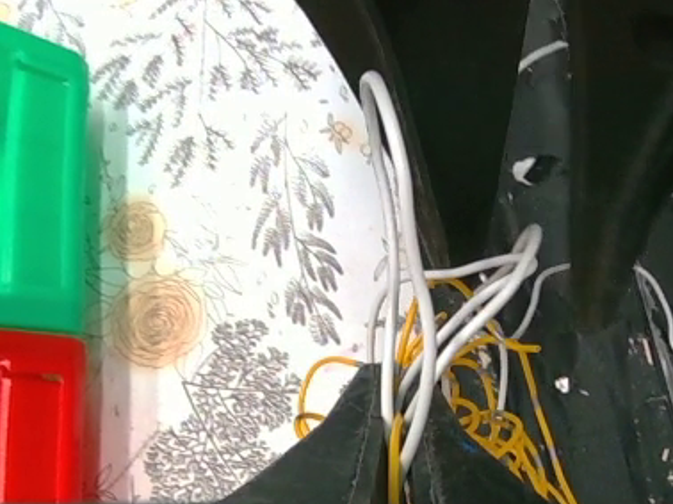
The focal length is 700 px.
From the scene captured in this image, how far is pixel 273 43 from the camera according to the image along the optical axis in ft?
1.08

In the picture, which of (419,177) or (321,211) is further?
(321,211)

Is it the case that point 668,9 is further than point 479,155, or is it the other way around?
point 479,155

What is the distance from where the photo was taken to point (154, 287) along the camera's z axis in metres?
0.30

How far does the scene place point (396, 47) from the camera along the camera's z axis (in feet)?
0.40

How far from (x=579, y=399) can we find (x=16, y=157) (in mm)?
232

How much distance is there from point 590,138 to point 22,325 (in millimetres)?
211

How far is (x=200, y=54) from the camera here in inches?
13.12

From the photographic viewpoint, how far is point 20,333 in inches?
9.90

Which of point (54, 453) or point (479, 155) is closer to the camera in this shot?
point (479, 155)

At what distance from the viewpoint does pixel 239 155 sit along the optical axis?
1.026 feet

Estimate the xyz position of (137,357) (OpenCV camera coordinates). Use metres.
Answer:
(-0.080, 0.043, 0.290)

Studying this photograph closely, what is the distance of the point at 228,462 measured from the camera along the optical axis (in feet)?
0.89

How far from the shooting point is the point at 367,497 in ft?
0.27

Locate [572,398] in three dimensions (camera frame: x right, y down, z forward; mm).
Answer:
(91, 56, 260)

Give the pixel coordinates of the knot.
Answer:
(465, 349)

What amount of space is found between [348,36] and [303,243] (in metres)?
0.17

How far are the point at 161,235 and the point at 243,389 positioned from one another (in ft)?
0.25
